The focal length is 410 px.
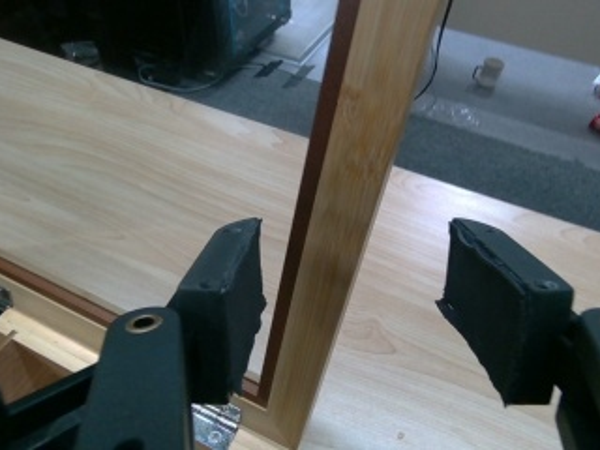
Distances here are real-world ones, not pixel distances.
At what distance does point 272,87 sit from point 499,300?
169.9cm

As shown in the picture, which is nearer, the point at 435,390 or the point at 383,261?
the point at 435,390

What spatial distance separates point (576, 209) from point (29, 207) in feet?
4.840

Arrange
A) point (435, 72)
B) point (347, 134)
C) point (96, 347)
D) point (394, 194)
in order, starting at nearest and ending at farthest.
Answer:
point (347, 134), point (96, 347), point (394, 194), point (435, 72)

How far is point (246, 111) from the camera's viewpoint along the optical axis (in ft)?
5.093

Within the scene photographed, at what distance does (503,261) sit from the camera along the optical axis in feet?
0.250

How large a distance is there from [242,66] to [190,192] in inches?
60.30

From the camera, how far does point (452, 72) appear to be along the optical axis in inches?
71.40

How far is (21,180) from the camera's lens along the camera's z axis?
1.235 ft

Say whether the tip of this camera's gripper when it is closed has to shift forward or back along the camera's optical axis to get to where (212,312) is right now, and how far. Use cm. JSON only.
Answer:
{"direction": "back", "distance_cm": 4.0}

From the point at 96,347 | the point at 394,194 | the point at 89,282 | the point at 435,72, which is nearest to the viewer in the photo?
the point at 96,347

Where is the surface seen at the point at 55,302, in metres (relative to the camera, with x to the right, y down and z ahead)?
(-0.118, 0.038, 0.204)

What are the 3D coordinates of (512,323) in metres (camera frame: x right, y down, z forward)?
(0.038, 0.018, 0.070)

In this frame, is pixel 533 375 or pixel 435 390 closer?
pixel 533 375

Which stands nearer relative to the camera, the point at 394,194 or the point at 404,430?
the point at 404,430

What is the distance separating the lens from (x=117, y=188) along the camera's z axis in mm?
374

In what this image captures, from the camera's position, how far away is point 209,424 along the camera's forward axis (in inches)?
7.19

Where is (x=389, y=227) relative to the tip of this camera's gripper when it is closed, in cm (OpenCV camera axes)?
(6.4, -0.4, 24.2)

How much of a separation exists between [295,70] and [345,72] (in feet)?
5.806

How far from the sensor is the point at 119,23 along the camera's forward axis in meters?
1.388

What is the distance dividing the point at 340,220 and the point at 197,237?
0.786 ft

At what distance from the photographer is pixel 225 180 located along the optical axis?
385 mm

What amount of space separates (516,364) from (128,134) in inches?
16.88

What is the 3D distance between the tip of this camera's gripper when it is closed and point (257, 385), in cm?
9.6

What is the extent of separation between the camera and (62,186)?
1.225ft

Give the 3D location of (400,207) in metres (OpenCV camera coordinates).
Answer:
(0.093, -0.017, 0.371)

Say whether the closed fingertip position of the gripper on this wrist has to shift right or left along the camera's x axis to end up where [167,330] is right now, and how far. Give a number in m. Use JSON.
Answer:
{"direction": "left", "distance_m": 0.036}
